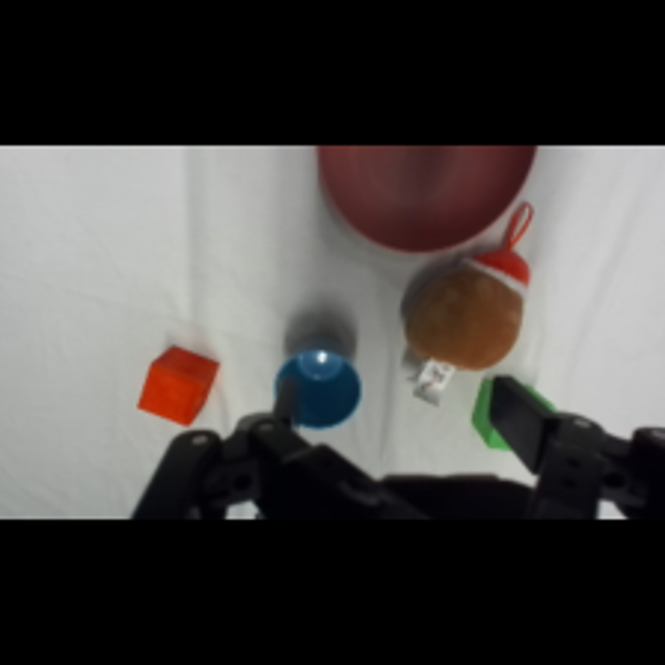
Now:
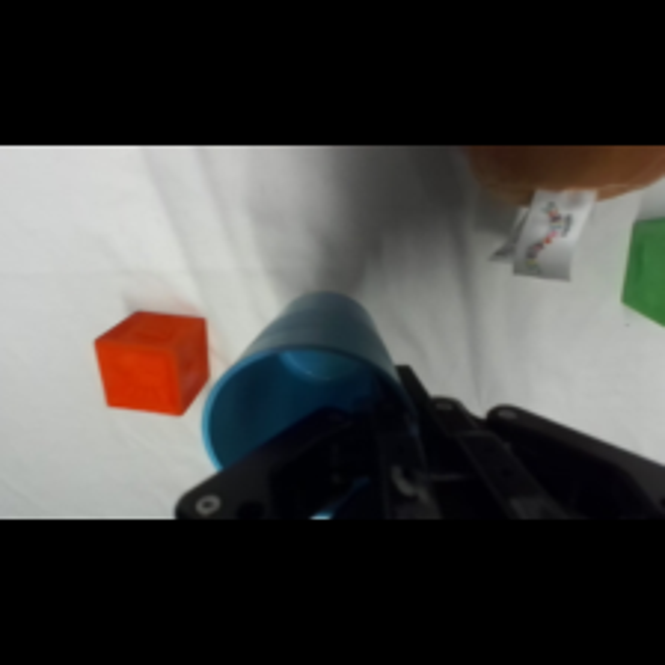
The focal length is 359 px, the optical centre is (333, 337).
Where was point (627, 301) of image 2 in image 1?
[473, 421]
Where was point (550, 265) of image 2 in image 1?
[431, 396]
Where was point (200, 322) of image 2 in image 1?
[216, 364]
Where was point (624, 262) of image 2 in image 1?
[474, 399]
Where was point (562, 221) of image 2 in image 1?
[439, 376]
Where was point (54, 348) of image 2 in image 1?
[94, 353]
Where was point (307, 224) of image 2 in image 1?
[308, 327]
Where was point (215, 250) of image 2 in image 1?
[244, 324]
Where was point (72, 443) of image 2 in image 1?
[67, 426]
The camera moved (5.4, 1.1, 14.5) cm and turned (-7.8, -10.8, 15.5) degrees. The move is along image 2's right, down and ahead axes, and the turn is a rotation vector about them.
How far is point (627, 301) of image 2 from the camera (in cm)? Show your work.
In image 1: (473, 421)
Lens distortion: small
Corrected for the turn = (473, 421) rotated by (7.8, 10.8, -15.5) degrees = (567, 324)
Parallax in x = 567 − 627 = -60 px
Pixels from centre = 567 − 333 = 234 px
Depth = (focal length × move right − pixels from centre × move ahead) / parallax = (359 × 5.4 − 234 × 14.5) / (-60) = (1938.6 − 3393) / (-60) = -1454.4 / (-60) = 24.2 cm
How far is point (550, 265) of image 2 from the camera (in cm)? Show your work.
In image 1: (431, 396)
Lens distortion: small
Corrected for the turn = (431, 396) rotated by (7.8, 10.8, -15.5) degrees = (513, 310)
Parallax in y = 310 − 265 = 45 px
Pixels from centre = 310 − 337 = -27 px
Depth = (focal length × move down − pixels from centre × move ahead) / parallax = (359 × 1.1 − (-27) × 14.5) / 45 = (394.9 − (-391.5)) / 45 = 786.4 / 45 = 17.5 cm
